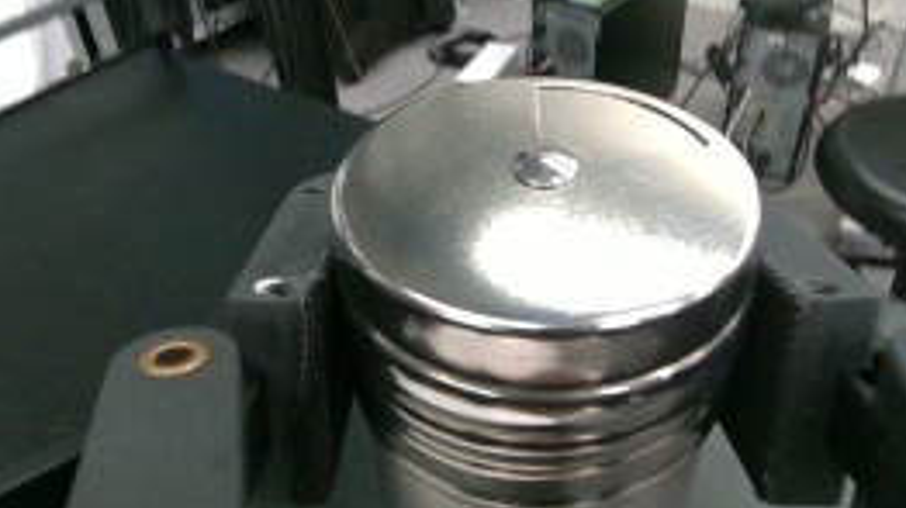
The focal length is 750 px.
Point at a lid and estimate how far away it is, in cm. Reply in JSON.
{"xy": [548, 205], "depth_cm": 7.0}
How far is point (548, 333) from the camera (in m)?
0.058
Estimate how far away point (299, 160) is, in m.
0.257
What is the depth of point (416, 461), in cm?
7.0
